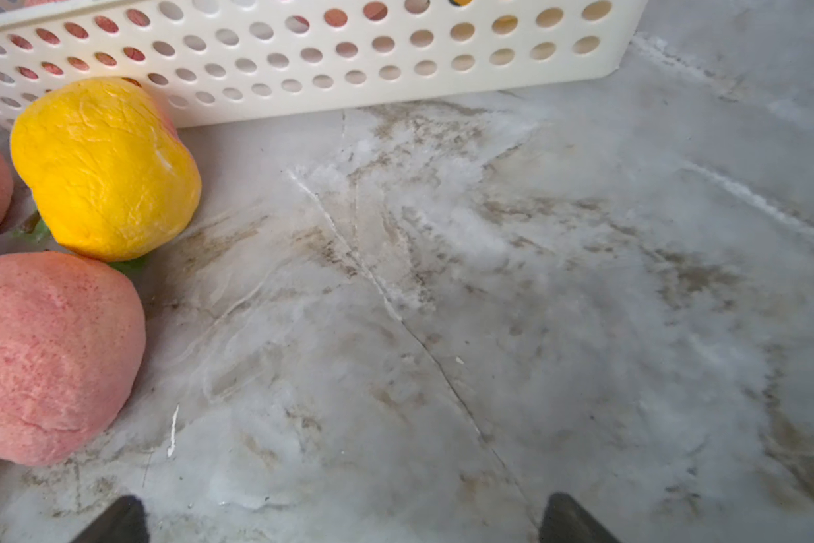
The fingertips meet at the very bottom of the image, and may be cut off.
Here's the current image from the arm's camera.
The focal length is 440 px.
the white basket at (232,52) fingertip range = 16 cm
